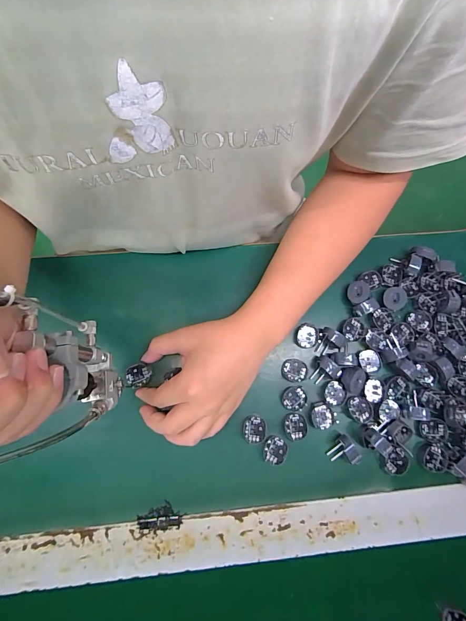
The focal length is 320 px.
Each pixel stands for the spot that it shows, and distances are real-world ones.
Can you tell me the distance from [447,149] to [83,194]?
0.32 metres

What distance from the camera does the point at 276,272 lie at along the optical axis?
1.114 ft

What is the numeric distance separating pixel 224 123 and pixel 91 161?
0.10 m

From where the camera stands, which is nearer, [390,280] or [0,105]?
[0,105]

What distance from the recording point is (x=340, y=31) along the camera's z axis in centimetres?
17.0

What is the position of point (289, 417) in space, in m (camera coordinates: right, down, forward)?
(0.063, 0.116, 0.364)

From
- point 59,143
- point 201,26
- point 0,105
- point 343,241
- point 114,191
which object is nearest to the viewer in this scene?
point 201,26

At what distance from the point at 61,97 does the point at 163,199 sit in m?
0.11

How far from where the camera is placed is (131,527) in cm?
34.7

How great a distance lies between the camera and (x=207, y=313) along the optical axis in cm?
37.0

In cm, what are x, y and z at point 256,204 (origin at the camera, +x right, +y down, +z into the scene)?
(2.4, -10.8, 30.9)

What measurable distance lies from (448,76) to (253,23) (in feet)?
0.53

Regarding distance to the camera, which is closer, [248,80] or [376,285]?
[248,80]

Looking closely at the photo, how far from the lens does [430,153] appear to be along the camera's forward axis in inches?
11.07

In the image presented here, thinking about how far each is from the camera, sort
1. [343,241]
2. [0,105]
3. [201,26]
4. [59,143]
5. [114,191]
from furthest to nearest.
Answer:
[343,241] > [114,191] > [59,143] > [0,105] > [201,26]

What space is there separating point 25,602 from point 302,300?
0.59 m

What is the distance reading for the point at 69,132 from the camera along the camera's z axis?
203 mm

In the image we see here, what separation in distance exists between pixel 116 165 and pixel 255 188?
0.385 ft

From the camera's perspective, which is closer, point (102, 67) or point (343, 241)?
point (102, 67)

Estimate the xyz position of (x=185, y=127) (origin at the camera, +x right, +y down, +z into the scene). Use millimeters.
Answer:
(-34, -130, 215)

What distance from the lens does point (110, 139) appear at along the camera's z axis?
0.698 feet

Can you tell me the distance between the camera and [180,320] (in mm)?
373

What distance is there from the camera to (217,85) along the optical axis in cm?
18.6
